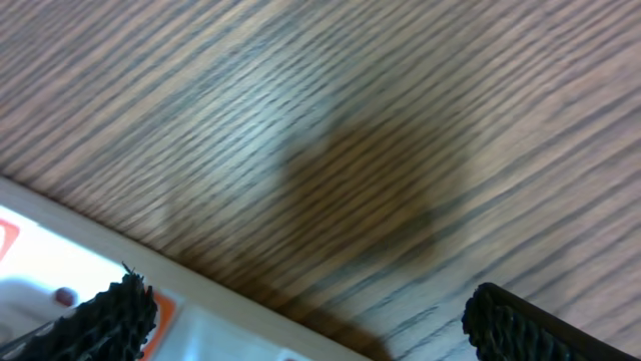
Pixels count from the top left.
What's the camera depth reading for the spot at pixel 358,19?

11.0 centimetres.

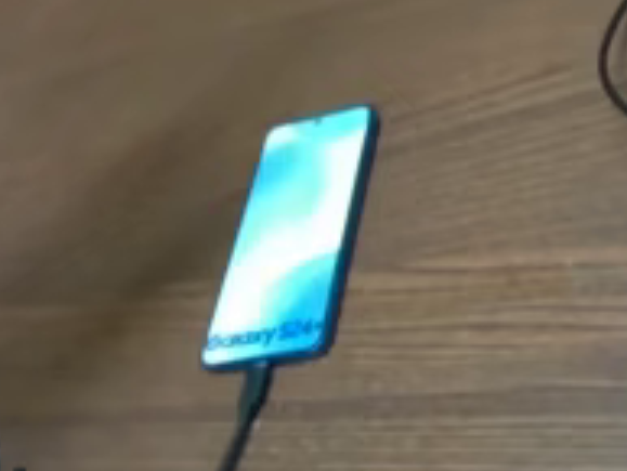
What's the camera depth reading for the spot at pixel 297,274?

56.8 centimetres.

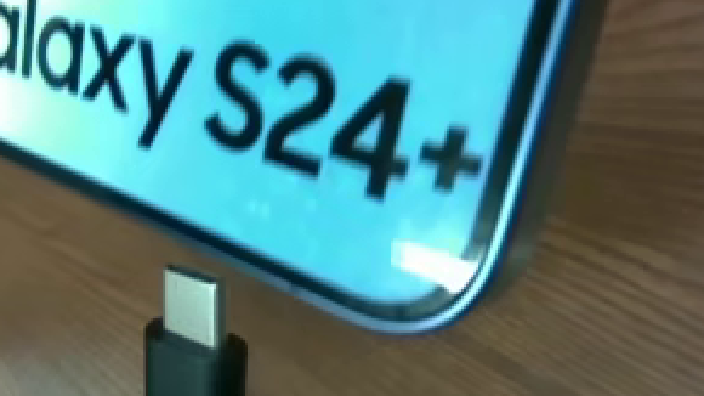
What's the camera depth reading for the spot at pixel 632,324?

37.8 centimetres.

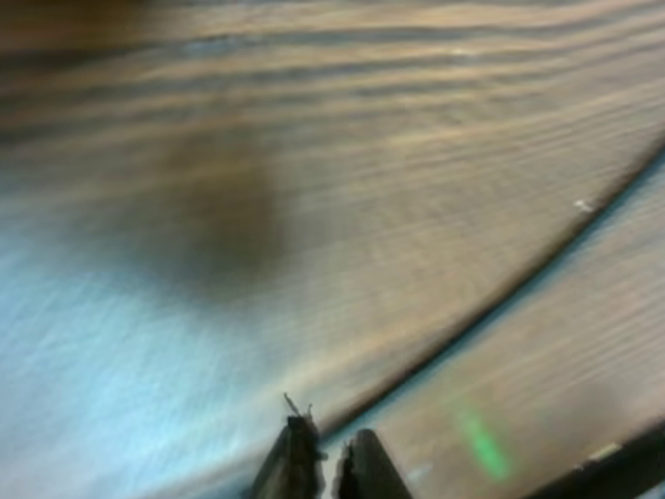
What's the camera depth reading for the spot at pixel 456,403?

17.6 centimetres.

